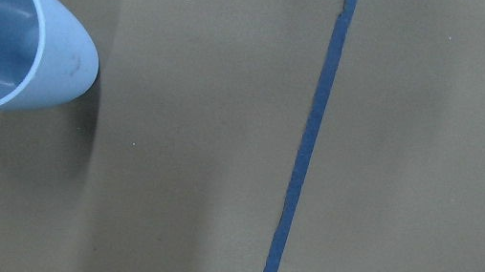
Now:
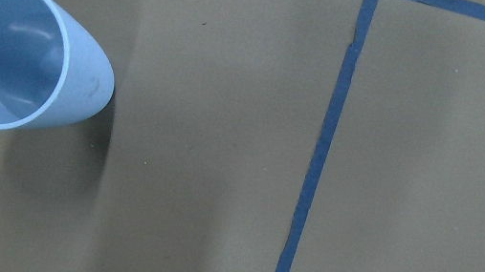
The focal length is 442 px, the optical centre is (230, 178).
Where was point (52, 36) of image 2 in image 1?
[30, 15]
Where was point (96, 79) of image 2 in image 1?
[76, 57]
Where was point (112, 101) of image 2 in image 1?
[97, 82]
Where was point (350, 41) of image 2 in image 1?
[340, 11]
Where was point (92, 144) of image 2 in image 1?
[78, 126]
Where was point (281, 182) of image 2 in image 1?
[273, 159]
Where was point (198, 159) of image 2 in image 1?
[187, 138]
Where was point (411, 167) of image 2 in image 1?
[405, 139]
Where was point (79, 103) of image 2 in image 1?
[61, 82]
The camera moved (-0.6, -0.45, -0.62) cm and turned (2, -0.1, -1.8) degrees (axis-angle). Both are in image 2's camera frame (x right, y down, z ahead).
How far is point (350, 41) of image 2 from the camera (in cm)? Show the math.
Same point in image 1: (340, 11)
Lens distortion: small
With the camera's turn undone = (340, 11) rotated by (-2, 0.1, 1.8) degrees = (344, 32)
Parallax in y = 32 - 41 = -9 px, too small to triangulate
Depth by eye ~ 31.5 cm
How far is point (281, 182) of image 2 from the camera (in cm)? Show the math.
Same point in image 1: (273, 159)
Lens distortion: small
With the camera's turn undone = (273, 159) rotated by (-2, 0.1, 1.8) degrees = (274, 176)
Parallax in x = 274 - 281 = -7 px, too small to triangulate
Depth by eye ~ 32.6 cm
